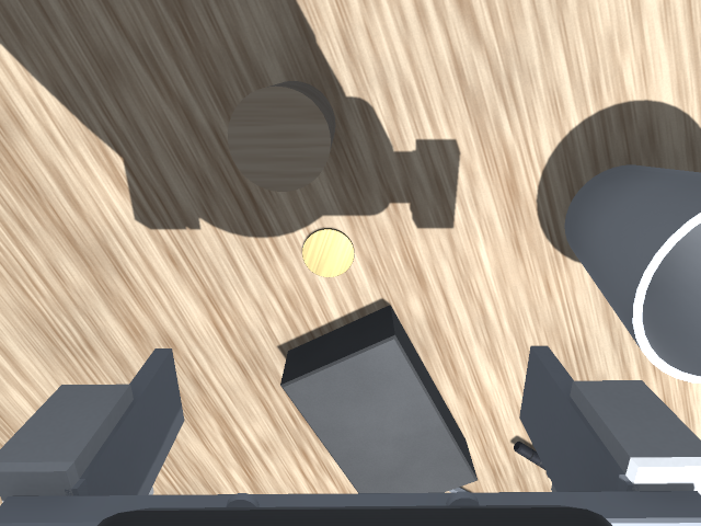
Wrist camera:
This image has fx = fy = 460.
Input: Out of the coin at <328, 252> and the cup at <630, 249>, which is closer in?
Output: the cup
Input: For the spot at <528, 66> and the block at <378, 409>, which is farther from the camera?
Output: the block at <378, 409>
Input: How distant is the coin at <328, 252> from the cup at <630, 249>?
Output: 12.2 cm
